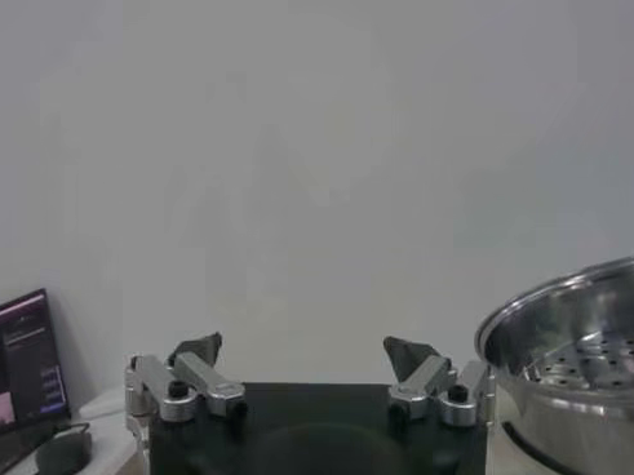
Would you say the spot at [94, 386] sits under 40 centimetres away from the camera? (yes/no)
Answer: No.
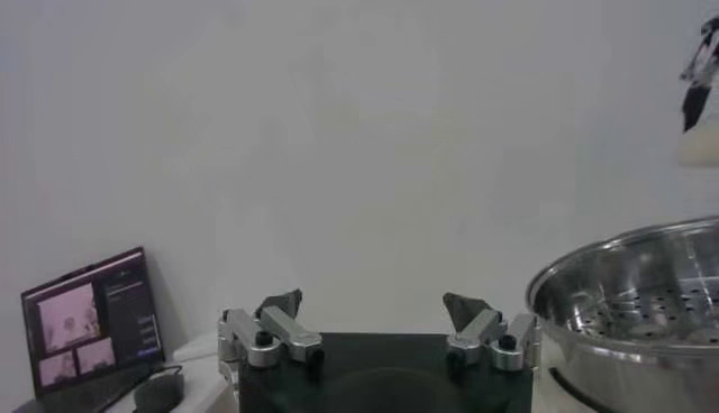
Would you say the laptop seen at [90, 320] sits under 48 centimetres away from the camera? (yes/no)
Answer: No.
